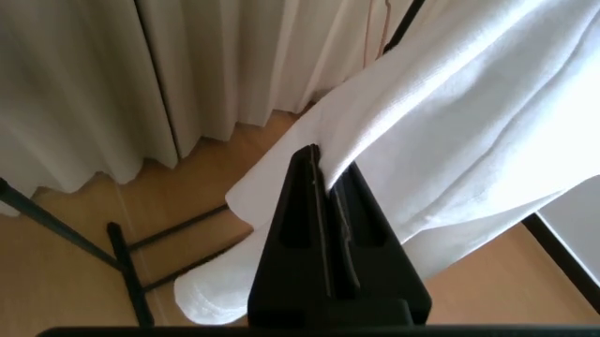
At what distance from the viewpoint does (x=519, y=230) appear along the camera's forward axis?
152.4 cm

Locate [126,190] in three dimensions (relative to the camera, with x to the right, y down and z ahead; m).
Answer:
(-0.684, 0.089, 1.218)

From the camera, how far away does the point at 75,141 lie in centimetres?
100.6

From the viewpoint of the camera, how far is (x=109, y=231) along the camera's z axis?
1.122m

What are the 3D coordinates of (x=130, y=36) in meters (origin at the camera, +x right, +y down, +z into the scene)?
(-0.405, -0.322, 0.741)

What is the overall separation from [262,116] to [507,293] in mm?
1348

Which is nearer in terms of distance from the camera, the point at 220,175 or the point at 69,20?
the point at 69,20

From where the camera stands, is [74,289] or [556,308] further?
[556,308]

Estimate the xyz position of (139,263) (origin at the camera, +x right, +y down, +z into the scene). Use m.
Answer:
(-0.569, 0.344, 1.096)

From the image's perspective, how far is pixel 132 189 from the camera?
4.019 ft

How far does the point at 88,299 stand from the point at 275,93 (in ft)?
3.326

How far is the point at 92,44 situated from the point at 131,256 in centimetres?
72.4

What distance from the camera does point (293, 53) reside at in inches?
46.02

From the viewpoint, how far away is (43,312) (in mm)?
976

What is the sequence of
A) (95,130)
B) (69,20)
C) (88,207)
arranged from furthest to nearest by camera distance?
(88,207), (95,130), (69,20)

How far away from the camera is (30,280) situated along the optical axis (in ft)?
3.322

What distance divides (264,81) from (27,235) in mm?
1012

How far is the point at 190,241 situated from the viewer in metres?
1.169

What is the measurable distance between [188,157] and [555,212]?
5.585 ft

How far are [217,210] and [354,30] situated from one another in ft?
2.967

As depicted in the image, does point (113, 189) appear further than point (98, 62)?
Yes

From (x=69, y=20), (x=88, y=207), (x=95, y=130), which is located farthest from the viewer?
(x=88, y=207)

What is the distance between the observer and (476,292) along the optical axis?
1325 millimetres
